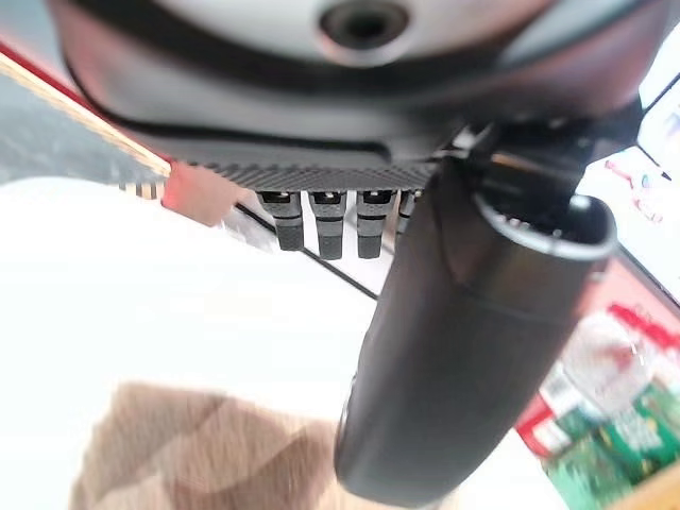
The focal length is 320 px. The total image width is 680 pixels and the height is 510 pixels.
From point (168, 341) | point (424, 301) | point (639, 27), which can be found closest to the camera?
point (639, 27)

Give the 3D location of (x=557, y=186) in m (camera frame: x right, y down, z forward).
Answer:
(0.035, -0.014, 0.056)

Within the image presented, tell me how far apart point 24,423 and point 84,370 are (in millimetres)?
28

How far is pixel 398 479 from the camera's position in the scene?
90mm

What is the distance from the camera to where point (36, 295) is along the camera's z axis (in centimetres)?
14.8

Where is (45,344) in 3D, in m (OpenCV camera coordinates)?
(-0.134, 0.032, 0.139)

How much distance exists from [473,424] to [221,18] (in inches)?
3.39

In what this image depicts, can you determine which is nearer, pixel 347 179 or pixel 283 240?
pixel 347 179

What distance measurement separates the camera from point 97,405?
0.14 metres

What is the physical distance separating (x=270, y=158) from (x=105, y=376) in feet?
0.47

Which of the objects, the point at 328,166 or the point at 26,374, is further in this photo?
the point at 26,374

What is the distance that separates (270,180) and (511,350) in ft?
0.22

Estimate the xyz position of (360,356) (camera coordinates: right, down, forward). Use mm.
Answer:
(2, 24, 90)

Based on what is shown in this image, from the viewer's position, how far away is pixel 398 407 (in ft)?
0.26

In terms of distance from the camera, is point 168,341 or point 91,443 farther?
point 168,341

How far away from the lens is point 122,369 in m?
0.15

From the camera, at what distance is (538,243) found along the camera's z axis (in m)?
0.05

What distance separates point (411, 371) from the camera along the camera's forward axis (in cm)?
7.2

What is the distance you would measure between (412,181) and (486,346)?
42mm

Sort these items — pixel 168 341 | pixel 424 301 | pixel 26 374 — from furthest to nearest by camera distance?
pixel 168 341, pixel 26 374, pixel 424 301

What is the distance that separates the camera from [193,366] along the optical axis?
173mm

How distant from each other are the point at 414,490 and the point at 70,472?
0.13 meters

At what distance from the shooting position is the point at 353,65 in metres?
0.05
